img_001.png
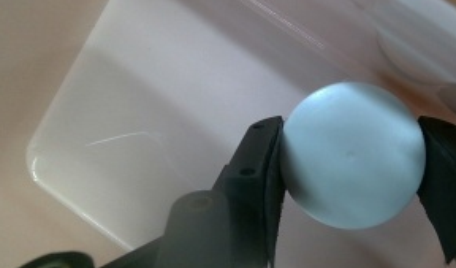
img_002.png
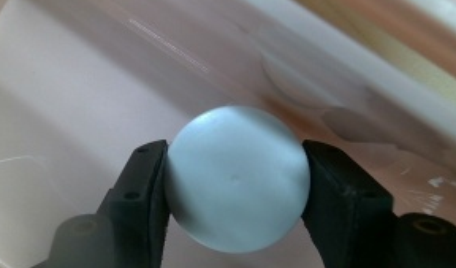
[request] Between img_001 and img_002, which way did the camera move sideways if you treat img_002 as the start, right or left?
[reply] left
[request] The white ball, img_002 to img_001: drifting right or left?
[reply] right
